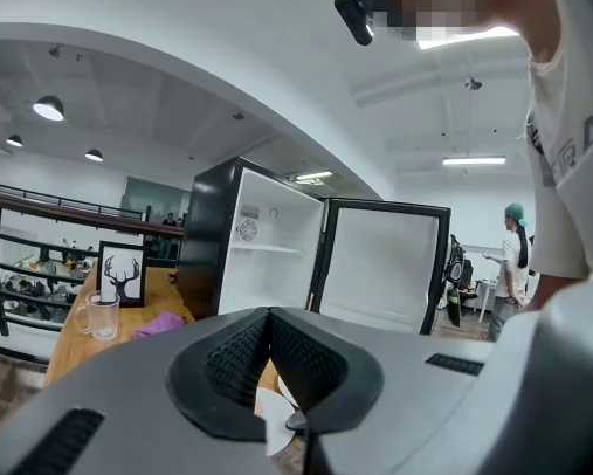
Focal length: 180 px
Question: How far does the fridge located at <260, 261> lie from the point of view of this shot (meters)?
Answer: Roughly 0.744m.

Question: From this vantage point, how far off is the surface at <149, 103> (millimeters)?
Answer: About 1910mm from the camera.

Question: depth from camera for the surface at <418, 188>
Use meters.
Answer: The camera is 3.982m from the surface at <418, 188>.

